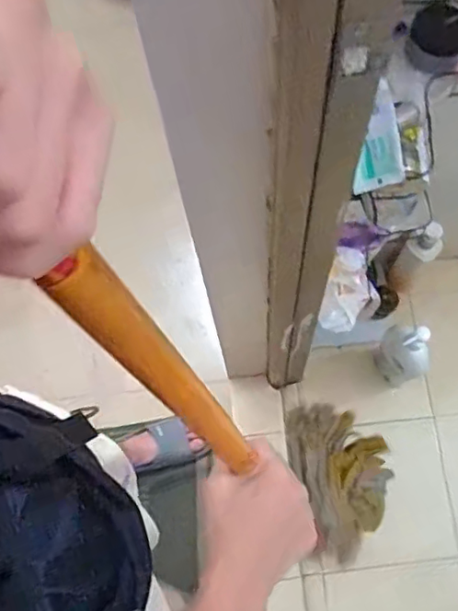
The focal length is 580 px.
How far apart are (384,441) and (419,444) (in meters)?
0.08

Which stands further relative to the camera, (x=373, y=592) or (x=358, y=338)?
(x=358, y=338)

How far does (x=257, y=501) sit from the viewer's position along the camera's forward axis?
1.470 feet

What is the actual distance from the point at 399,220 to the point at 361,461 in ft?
1.77

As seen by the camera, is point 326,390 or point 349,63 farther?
point 326,390

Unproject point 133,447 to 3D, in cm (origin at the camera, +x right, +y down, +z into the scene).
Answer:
(-22.7, 34.2, 138.7)

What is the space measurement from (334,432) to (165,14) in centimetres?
103.4

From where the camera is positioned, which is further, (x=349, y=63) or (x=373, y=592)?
(x=373, y=592)

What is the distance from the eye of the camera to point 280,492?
1.515 ft

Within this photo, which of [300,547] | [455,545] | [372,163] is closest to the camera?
[300,547]

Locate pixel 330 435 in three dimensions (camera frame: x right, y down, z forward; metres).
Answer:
(0.229, 0.293, 1.276)

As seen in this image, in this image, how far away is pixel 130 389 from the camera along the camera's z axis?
1.42 metres

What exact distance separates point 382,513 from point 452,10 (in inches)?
38.15

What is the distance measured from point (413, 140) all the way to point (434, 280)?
0.80 meters

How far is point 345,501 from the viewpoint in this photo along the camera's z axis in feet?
3.98

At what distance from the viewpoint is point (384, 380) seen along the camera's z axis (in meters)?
1.31

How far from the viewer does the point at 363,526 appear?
121.1cm

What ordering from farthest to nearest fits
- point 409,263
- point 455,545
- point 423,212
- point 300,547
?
point 409,263 → point 455,545 → point 423,212 → point 300,547

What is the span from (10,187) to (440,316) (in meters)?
1.33

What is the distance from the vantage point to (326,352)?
1346mm

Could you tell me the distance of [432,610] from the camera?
44.69 inches

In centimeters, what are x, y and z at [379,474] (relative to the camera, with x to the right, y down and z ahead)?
(33.4, 37.4, 124.8)

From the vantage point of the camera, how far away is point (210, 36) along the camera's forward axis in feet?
1.43
